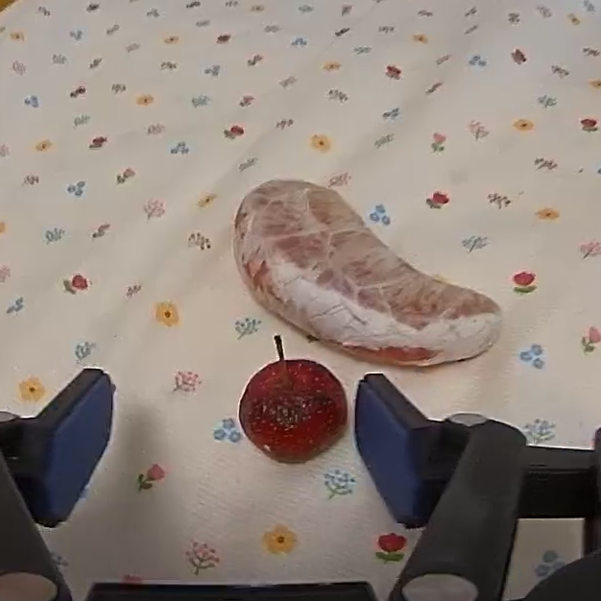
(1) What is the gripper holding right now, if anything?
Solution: Nothing; its jaws are open
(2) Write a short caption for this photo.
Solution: Open gripper over fruit on a floral tablecloth
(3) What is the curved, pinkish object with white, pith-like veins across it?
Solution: A peeled citrus segment, or a model of one
